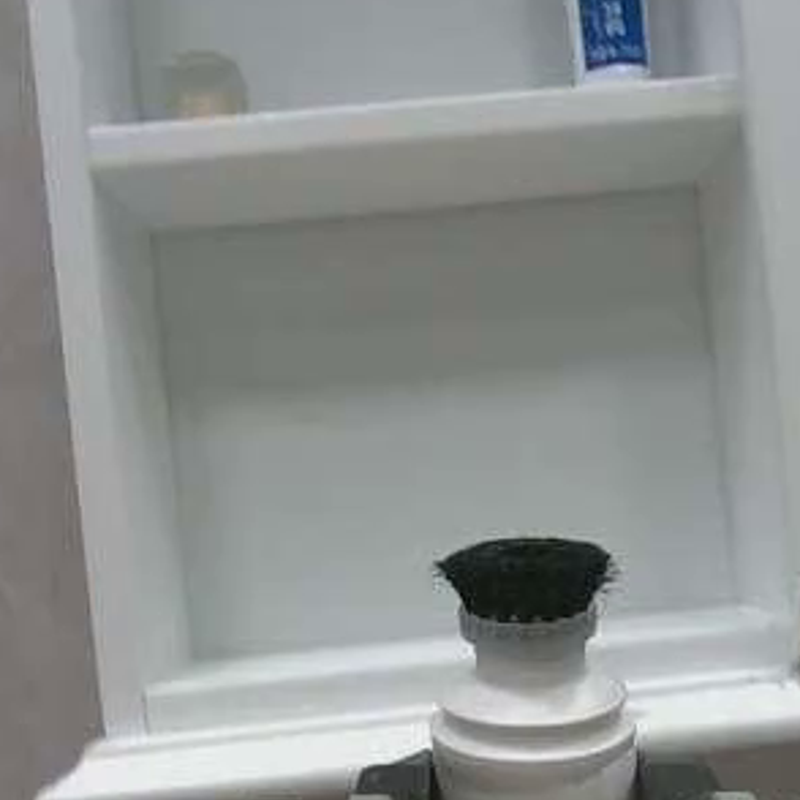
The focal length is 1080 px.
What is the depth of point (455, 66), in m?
0.518
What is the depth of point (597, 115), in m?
0.427
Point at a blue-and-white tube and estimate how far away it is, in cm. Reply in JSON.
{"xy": [600, 31], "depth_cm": 47.4}
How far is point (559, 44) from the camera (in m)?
0.520
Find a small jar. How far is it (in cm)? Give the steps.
Pixel: (200, 80)
Endpoints: (164, 85), (243, 85)
Size in pixels = 243 - 164 = 79 px
Actual size ≈ 3.3 cm
Distance from the camera = focal length × actual size / size in pixels = 1080 × 3.3 / 79 = 45.1 cm
